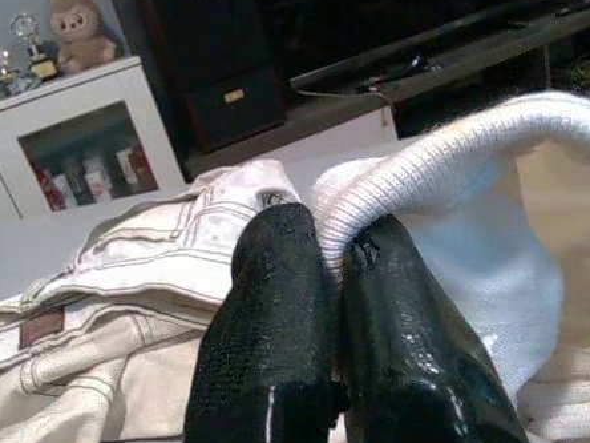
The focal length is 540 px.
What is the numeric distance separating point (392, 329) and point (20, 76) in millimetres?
1308

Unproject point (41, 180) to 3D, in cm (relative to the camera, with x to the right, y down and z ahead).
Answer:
(-55.7, -9.1, 114.8)

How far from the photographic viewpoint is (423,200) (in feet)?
0.265

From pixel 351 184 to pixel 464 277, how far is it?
0.037m

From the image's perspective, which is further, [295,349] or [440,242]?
[440,242]

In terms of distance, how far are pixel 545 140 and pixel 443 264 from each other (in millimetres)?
33

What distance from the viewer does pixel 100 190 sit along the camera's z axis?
1.242 metres

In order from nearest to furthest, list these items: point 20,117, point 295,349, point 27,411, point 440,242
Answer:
point 295,349 < point 440,242 < point 27,411 < point 20,117

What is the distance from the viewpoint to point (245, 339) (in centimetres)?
6.2

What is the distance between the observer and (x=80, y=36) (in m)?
1.304

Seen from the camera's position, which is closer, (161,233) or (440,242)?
(440,242)

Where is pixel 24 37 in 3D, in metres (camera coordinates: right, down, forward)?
(-0.681, -0.461, 1.289)

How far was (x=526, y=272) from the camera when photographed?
0.351ft

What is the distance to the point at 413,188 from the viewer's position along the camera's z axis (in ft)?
0.257

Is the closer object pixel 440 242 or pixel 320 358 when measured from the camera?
pixel 320 358

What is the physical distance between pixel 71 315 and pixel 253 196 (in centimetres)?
15.8

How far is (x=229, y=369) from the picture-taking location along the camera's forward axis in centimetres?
6.1

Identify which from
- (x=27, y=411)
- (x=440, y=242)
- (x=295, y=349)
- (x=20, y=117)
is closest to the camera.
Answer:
(x=295, y=349)

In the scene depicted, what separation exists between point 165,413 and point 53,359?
8.5 cm

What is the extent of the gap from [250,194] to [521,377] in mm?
280

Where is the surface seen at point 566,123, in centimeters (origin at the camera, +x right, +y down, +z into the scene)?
(3.8, -1.4, 7.4)

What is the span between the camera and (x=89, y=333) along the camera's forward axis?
0.367 metres

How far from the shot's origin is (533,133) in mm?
75
